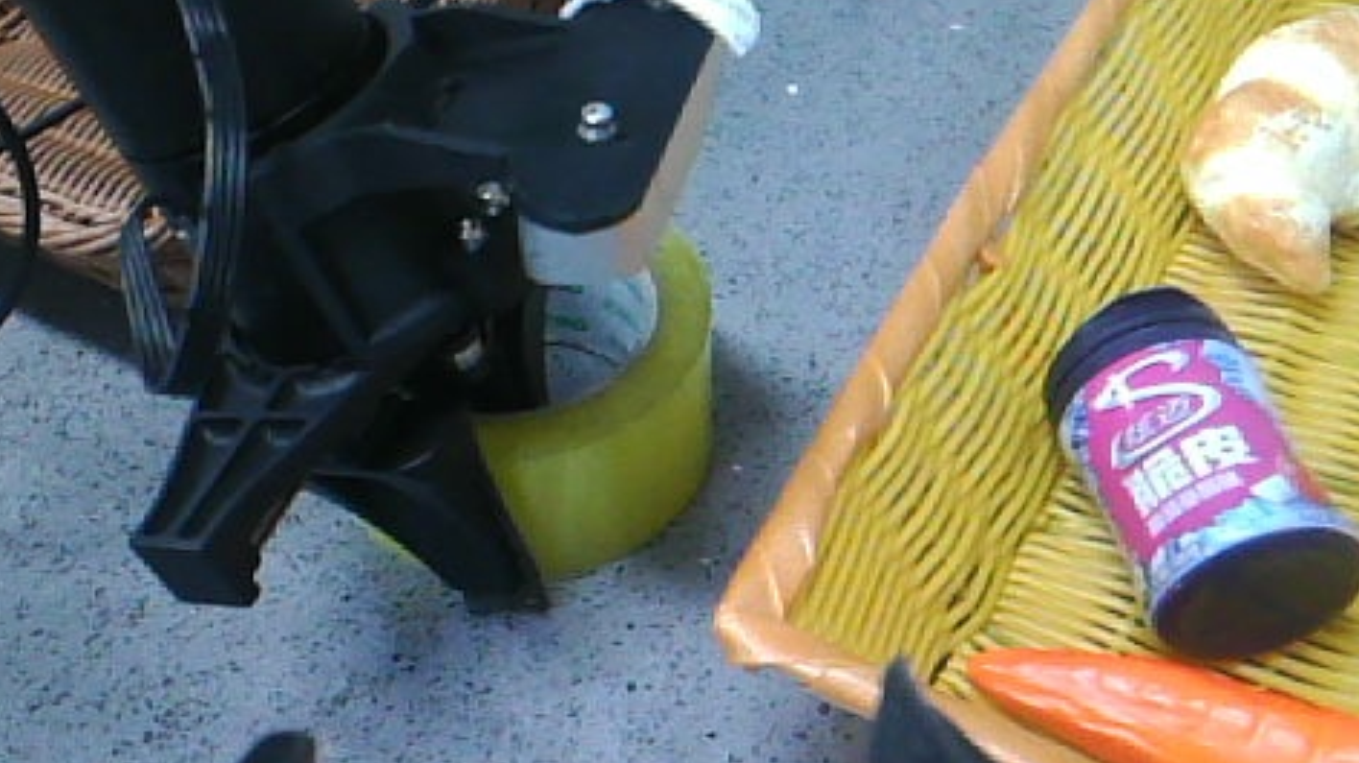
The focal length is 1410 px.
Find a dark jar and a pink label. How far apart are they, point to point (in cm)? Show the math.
Dark jar: pixel (1245, 554), depth ≈ 30.2 cm
Pink label: pixel (1173, 433), depth ≈ 32.5 cm
Gap across the image ≈ 2.6 cm
Depth gap = 32.5 - 30.2 = 2.3 cm
Distance = √(gap across the image² + depth gap²) = √(2.6² + 2.3²) = 3.5 cm
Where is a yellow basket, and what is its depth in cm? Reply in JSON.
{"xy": [931, 534], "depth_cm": 33.2}
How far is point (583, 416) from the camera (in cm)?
35.0
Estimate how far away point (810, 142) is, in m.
0.497
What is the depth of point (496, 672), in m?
0.357
